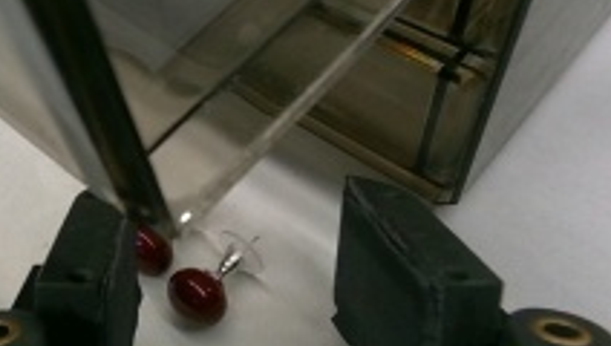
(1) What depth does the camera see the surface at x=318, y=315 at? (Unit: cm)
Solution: 11.5 centimetres
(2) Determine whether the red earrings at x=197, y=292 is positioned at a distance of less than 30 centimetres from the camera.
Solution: yep
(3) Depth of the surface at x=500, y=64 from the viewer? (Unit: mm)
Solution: 95 millimetres
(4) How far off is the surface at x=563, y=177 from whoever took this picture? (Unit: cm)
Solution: 13.3 centimetres
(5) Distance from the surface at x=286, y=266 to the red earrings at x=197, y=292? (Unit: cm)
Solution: 1.9 centimetres
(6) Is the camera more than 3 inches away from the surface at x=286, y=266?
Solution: yep
